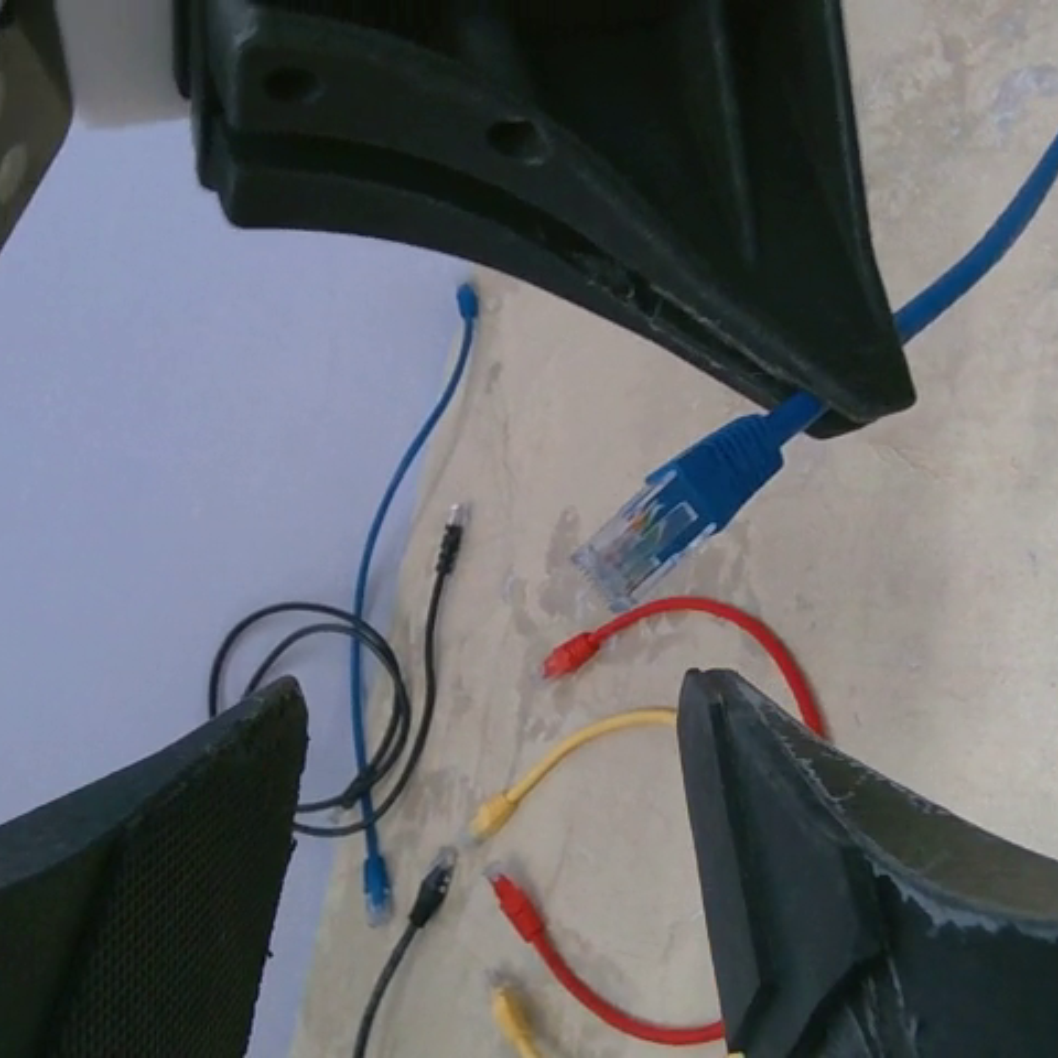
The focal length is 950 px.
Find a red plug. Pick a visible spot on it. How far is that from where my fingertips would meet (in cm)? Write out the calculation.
Where the fingertips would meet: at (507, 693), depth ≈ 14.8 cm
Red plug: at (514, 902), depth ≈ 45.2 cm
Ahead = object depth − fingertip depth = 45.2 − 14.8 = 30.4 cm
Right of the fingertips ≈ -1.3 cm
Down from the fingertips ≈ 15.1 cm
Straight-line distance = √(ahead² + right² + down²) = √(30.4² + (-1.3)² + 15.1²) = 34.0 cm
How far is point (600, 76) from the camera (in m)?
0.152
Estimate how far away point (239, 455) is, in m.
0.612
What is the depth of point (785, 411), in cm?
16.2
